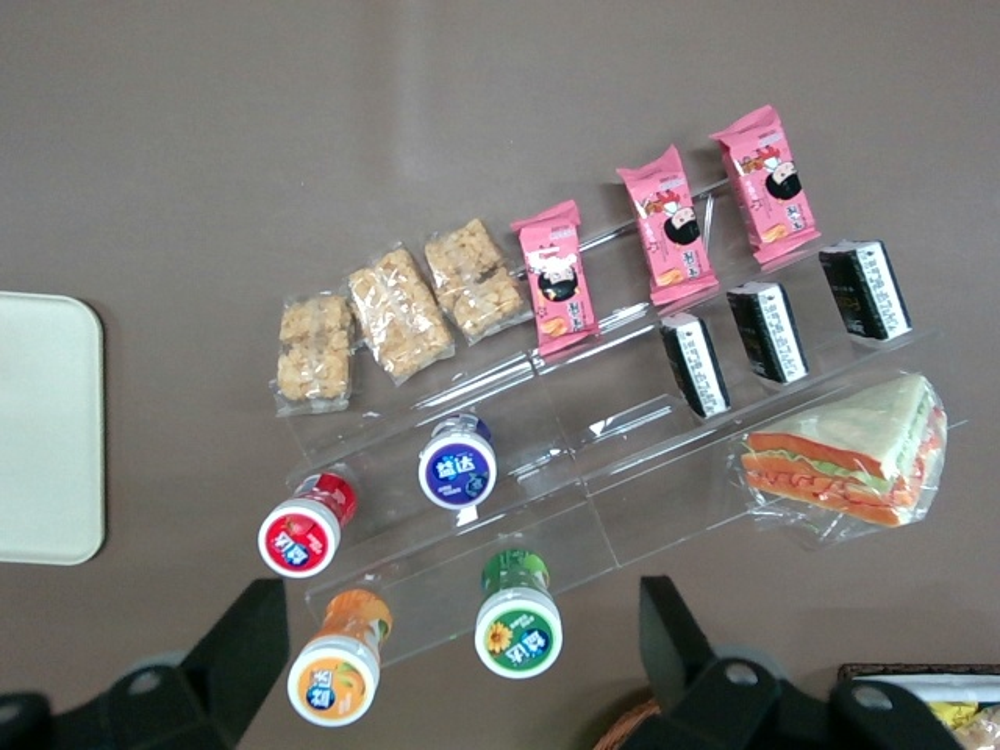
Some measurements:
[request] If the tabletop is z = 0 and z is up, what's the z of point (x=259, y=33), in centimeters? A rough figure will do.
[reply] 0 centimeters
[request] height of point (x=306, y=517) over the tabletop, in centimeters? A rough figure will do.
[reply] 17 centimeters
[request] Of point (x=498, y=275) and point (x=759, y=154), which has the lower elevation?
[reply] Point (x=498, y=275)
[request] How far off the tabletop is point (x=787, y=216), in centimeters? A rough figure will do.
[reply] 7 centimeters
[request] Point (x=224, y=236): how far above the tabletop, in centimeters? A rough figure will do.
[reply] 0 centimeters
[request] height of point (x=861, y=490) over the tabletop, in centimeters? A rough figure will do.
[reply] 24 centimeters
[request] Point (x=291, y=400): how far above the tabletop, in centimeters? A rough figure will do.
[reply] 6 centimeters
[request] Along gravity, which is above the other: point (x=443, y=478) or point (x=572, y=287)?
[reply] Point (x=443, y=478)
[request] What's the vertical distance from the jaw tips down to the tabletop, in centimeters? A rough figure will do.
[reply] 44 centimeters
